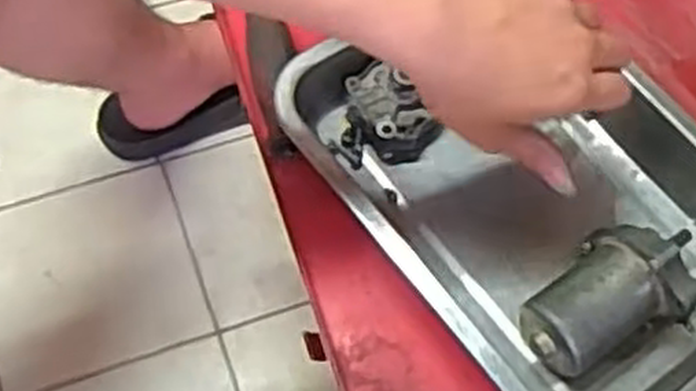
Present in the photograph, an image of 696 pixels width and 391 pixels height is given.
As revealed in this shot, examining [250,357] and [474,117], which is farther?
[250,357]

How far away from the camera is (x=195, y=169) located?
3.281ft

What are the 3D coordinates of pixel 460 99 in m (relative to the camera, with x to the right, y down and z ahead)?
(0.056, -0.048, 0.485)

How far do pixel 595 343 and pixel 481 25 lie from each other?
0.188 meters

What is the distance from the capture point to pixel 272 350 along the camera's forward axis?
0.898 meters

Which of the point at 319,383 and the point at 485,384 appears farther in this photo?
the point at 319,383

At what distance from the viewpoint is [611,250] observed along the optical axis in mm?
553

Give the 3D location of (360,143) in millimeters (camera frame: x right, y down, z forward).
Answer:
(8, -33, 625)

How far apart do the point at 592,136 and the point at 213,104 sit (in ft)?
1.526

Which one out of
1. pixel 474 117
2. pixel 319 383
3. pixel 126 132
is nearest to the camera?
pixel 474 117

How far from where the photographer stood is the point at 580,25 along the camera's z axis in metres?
0.502

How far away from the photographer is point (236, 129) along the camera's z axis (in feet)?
3.342

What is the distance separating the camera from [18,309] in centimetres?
92.4

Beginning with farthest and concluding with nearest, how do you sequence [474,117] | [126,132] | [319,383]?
[126,132]
[319,383]
[474,117]

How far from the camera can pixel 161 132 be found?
0.993m

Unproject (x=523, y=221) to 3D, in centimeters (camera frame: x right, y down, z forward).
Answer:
(11.1, 1.7, 61.3)

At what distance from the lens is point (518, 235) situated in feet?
1.999

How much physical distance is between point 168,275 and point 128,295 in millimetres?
42

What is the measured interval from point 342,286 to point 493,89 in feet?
0.552

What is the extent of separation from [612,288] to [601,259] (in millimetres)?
21

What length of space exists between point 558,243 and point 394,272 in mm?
106

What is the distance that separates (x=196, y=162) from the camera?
39.53 inches
